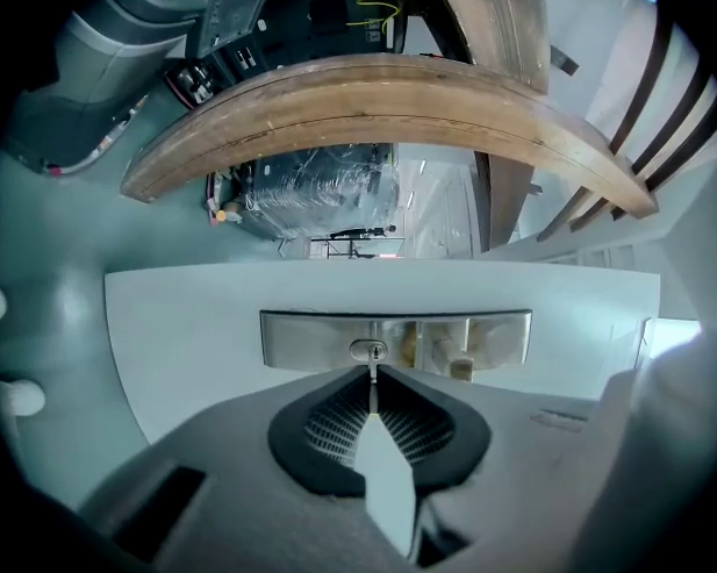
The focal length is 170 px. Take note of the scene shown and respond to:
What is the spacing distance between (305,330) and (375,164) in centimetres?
81.8

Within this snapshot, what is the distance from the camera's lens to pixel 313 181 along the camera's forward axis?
76.0cm

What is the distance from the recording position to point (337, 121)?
270 millimetres

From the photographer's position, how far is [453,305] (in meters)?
0.17

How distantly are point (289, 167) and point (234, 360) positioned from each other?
93.1 cm

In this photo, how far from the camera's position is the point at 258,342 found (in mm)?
187

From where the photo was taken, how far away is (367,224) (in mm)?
1022

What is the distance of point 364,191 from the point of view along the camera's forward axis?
30.49 inches

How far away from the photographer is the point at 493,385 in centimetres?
16.3

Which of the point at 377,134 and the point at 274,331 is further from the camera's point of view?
the point at 377,134

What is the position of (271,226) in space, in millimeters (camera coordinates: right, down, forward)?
(-595, -409, 1092)

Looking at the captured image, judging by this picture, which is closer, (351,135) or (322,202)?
(351,135)

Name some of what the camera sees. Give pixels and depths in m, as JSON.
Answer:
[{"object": "silver key", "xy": [371, 387], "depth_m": 0.101}, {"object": "brushed-metal lock plate", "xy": [303, 337], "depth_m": 0.178}]

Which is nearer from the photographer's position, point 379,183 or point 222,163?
point 222,163

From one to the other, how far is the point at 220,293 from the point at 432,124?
0.47 m

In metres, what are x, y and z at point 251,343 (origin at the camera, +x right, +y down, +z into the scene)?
(-0.129, 0.069, 0.189)

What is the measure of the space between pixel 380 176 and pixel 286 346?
810mm

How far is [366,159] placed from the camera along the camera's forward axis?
71.0cm
